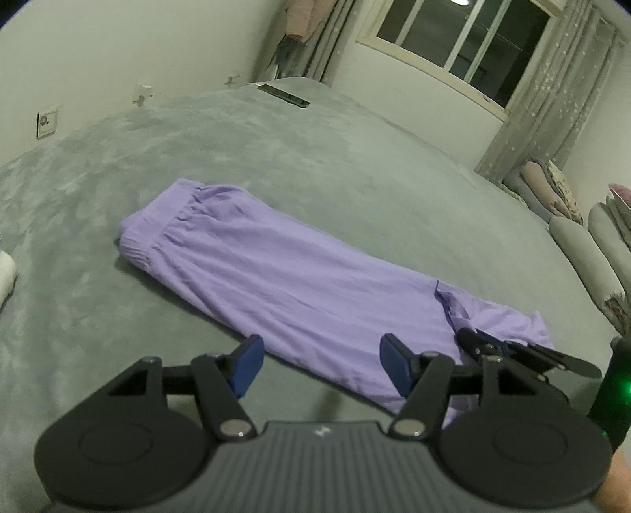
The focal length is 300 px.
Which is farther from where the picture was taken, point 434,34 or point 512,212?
point 434,34

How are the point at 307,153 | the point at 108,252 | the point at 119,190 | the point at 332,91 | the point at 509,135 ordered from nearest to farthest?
the point at 108,252 → the point at 119,190 → the point at 307,153 → the point at 332,91 → the point at 509,135

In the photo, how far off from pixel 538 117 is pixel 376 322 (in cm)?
266.2

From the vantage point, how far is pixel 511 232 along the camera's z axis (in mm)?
699

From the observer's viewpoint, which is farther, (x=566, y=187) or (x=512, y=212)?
(x=566, y=187)

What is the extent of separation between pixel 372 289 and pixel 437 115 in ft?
7.971

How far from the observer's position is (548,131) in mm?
1776

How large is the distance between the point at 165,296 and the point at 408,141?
3.501ft

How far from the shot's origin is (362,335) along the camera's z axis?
0.214 meters

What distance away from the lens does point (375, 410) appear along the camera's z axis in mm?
177

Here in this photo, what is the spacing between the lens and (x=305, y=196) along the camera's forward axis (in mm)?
353

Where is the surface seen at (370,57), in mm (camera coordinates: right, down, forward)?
(391, -1722, 1906)

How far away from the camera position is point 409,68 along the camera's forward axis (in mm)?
1906

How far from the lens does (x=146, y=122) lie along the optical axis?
0.335 meters

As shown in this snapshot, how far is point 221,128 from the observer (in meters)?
0.414

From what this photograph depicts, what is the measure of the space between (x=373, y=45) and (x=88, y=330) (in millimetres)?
2609

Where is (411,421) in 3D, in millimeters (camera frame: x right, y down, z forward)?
(21, 36, 61)

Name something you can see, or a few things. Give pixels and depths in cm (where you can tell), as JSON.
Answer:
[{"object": "grey bed cover", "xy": [236, 150], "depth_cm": 37.5}, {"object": "dark flat remote", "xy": [284, 95], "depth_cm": 78.7}, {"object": "white roll", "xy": [5, 272]}, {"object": "window", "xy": [465, 43]}]
